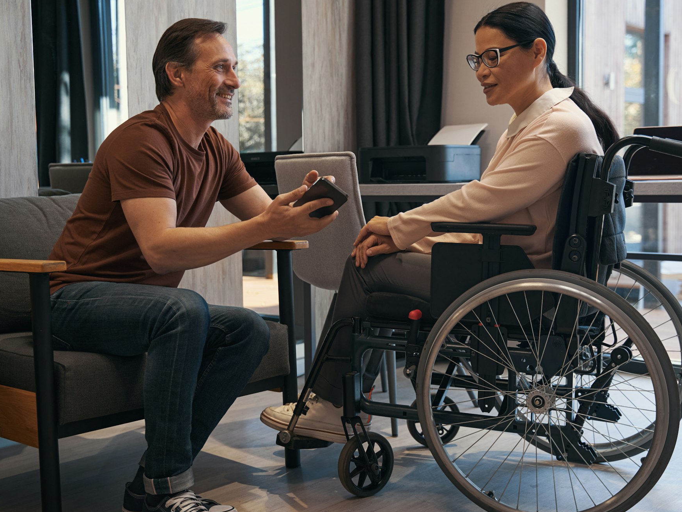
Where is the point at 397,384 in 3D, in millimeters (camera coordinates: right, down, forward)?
(239, 540, 3099)

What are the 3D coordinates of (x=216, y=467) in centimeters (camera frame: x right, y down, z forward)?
(-36, 61, 212)

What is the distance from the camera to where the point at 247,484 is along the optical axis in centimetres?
198

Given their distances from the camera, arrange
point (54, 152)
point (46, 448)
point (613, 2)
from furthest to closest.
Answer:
point (613, 2)
point (54, 152)
point (46, 448)

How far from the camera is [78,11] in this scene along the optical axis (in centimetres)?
249

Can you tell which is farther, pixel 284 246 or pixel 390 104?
pixel 390 104

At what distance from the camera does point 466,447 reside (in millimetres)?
2278

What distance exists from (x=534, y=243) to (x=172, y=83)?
3.17 feet

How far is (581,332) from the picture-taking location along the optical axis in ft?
5.30

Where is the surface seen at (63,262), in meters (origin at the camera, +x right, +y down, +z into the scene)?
(-0.57, 0.01, 1.51)

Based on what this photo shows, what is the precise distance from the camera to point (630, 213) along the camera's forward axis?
3.62 meters

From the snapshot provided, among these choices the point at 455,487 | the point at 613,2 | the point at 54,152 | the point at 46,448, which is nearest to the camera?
the point at 46,448

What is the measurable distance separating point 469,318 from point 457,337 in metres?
0.12

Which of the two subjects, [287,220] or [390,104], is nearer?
[287,220]

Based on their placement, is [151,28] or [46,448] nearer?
[46,448]

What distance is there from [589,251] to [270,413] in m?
0.93

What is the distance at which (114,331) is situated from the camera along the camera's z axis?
1.63 metres

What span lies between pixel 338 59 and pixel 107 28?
1266 millimetres

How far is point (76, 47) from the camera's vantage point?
2.49 m

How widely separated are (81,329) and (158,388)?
0.25 metres

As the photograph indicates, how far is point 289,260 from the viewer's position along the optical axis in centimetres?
211

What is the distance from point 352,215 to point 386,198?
738mm

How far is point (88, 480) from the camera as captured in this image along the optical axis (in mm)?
2018
